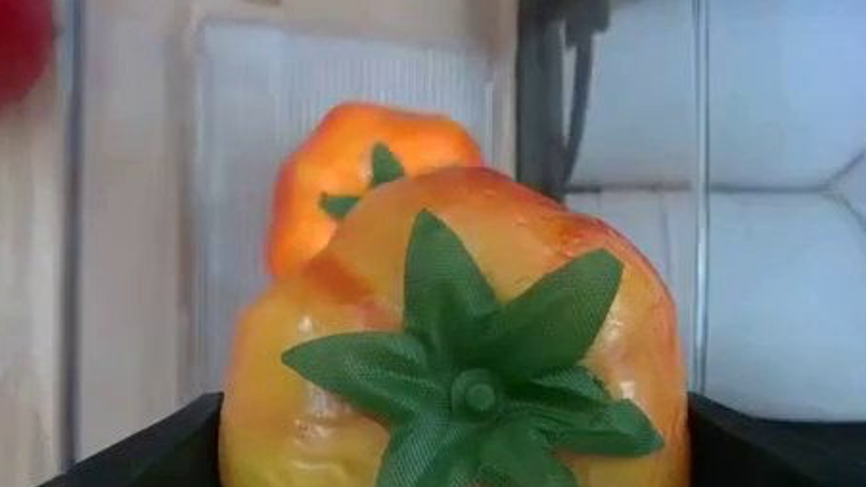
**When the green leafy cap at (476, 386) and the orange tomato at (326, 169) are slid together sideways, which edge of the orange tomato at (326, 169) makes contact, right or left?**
Right.

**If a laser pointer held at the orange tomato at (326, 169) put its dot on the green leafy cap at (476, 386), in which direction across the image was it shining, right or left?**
Right.

